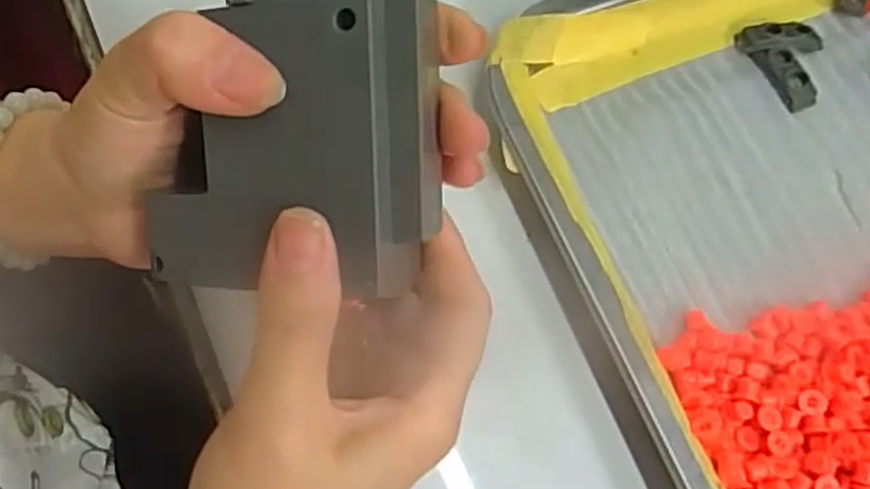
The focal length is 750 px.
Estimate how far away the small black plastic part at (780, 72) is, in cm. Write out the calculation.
Opposite edges: (791, 22), (791, 114)
Real size ≈ 3.9 cm
Size in pixels = 114 - 22 = 92 px
Distance from the camera = focal length · real size / size in pixels = 750 · 3.9 / 92 = 31.8 cm
